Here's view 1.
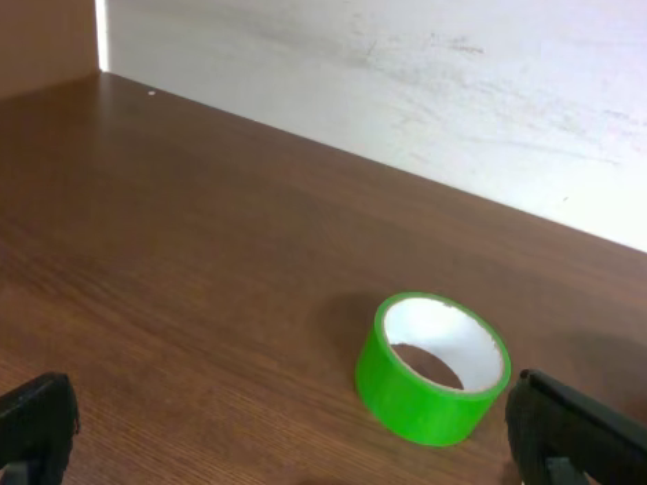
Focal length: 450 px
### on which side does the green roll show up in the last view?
right

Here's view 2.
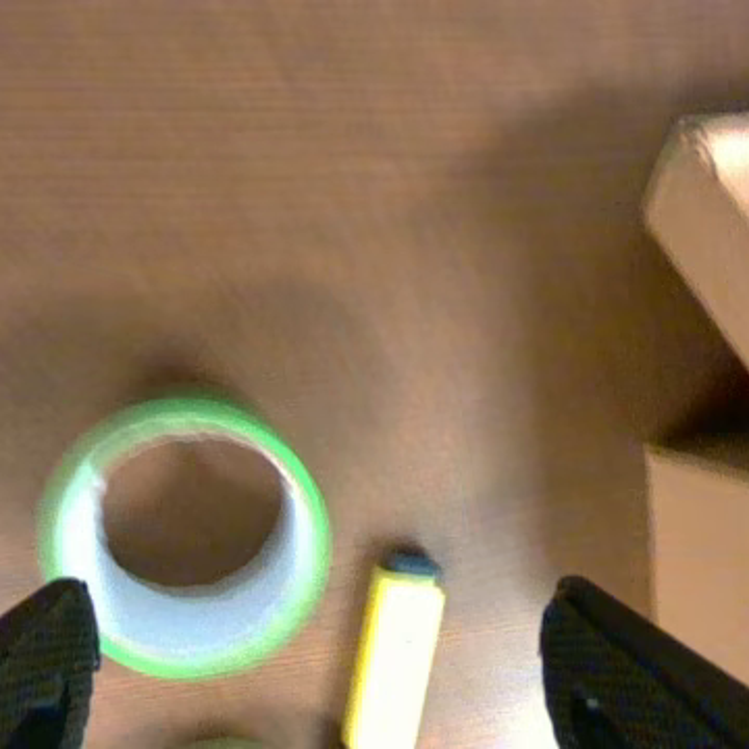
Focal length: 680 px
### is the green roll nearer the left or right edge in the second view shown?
left

